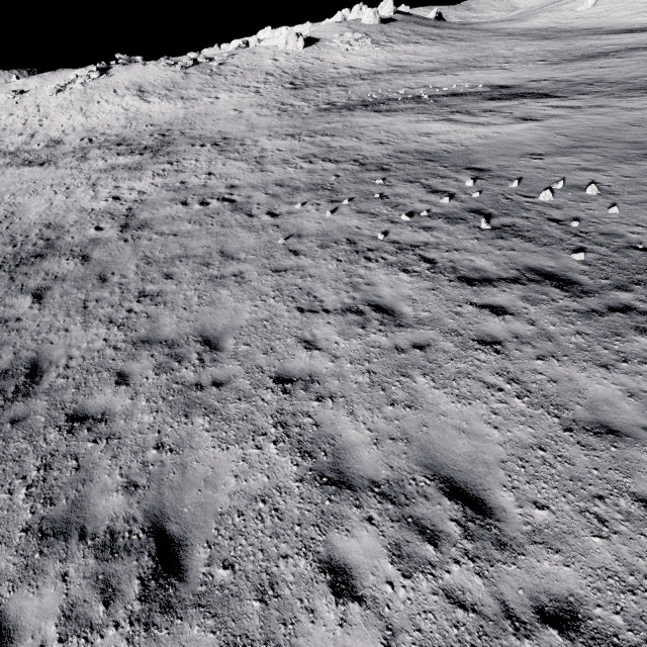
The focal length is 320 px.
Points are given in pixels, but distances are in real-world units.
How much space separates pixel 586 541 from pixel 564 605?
79 centimetres

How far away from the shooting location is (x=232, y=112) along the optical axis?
3148cm

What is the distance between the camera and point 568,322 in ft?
21.2

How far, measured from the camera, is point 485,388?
5.60 m

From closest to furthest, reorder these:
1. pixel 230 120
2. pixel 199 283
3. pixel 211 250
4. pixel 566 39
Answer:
pixel 199 283, pixel 211 250, pixel 230 120, pixel 566 39

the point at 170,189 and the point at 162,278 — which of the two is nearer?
the point at 162,278

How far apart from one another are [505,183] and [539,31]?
70487 millimetres

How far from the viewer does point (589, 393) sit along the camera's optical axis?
5.27 metres

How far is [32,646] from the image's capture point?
379cm

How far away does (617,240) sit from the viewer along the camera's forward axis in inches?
331

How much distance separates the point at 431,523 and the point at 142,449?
15.7 feet

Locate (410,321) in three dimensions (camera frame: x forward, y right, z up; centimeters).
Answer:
(711, 192, 3)

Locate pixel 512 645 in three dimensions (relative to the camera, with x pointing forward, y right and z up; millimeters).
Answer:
(3318, 1934, -3303)

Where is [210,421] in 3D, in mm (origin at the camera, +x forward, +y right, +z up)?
(5871, -2046, -1771)

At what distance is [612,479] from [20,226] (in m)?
22.7

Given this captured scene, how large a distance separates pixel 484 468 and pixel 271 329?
16.4 feet

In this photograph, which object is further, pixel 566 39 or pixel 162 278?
pixel 566 39

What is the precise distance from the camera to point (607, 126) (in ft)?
50.6

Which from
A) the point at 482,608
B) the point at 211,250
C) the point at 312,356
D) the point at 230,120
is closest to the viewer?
the point at 482,608

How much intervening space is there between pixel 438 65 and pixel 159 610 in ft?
169

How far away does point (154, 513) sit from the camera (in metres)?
4.77

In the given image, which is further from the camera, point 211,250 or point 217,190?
point 217,190

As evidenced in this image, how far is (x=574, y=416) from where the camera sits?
5.03 m
